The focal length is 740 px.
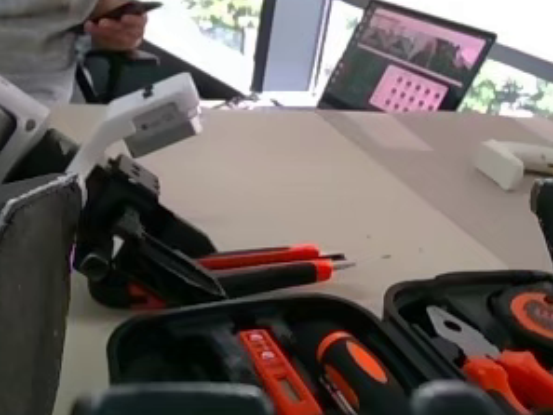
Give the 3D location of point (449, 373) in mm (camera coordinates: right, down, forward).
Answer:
(80, 76, 344)

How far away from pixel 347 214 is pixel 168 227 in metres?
0.201

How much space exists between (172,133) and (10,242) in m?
0.307

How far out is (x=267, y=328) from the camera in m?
0.372

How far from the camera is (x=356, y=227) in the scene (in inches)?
21.66

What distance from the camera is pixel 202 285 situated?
0.381 metres

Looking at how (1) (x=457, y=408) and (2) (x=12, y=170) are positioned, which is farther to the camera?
(2) (x=12, y=170)

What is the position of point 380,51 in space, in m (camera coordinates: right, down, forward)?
(0.165, -0.247, 1.153)

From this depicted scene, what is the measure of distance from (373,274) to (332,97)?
75.8cm

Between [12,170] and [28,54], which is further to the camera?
[28,54]

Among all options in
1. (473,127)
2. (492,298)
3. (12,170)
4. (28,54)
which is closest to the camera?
(12,170)

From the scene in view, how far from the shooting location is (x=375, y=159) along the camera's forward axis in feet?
2.331

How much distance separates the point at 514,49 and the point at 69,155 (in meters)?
0.891

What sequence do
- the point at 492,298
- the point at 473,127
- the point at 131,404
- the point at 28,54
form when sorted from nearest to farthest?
1. the point at 131,404
2. the point at 492,298
3. the point at 473,127
4. the point at 28,54

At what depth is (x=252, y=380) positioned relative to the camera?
333 millimetres

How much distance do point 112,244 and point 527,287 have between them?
0.242 m

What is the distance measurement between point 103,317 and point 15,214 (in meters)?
0.323

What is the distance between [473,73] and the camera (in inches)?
40.50

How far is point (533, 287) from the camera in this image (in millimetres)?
439

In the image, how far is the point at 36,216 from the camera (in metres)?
0.082

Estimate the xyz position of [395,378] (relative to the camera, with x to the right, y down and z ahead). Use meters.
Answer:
(0.056, 0.080, 0.348)

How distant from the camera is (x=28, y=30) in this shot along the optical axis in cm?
107.4
